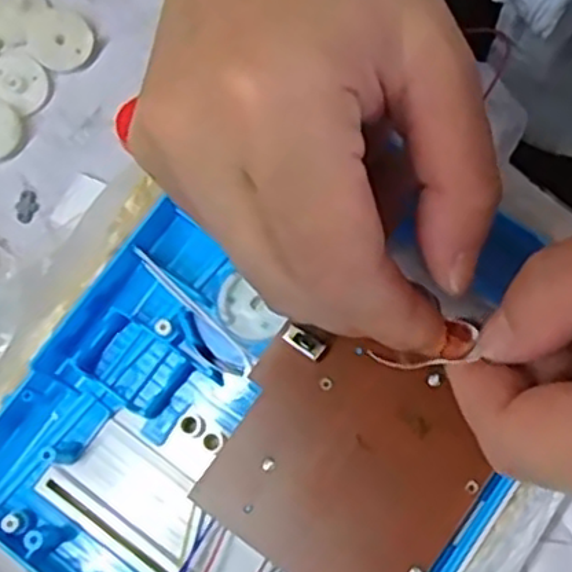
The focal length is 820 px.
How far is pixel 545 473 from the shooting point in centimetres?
17.5

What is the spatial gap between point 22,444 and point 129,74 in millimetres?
148

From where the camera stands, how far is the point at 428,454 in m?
0.236

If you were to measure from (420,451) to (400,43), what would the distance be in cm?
11.7

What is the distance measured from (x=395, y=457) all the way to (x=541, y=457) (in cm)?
6.7

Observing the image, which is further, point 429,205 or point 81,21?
point 81,21

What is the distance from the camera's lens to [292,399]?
0.242 m

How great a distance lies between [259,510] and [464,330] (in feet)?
0.260

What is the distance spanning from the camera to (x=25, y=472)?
25.0 centimetres

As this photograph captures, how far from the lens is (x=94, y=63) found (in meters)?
0.321

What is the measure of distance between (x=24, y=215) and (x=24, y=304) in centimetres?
3.8

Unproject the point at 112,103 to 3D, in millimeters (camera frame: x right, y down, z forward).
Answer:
(-66, -70, 317)

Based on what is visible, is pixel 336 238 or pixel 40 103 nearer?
pixel 336 238

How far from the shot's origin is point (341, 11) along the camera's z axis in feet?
0.557

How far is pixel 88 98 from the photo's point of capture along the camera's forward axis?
318 mm

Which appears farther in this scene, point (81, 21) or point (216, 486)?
point (81, 21)

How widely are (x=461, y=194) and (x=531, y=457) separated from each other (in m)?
0.062

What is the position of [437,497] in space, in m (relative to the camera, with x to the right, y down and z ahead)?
(0.044, 0.060, 0.233)

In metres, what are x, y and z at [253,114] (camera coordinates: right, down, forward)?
(-0.006, -0.034, 0.164)

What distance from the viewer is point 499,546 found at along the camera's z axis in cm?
23.0

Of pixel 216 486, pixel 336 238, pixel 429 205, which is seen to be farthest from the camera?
pixel 216 486

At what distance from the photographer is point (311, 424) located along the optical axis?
240mm

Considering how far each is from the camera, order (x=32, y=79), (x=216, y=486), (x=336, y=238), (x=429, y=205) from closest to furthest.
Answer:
(x=336, y=238)
(x=429, y=205)
(x=216, y=486)
(x=32, y=79)
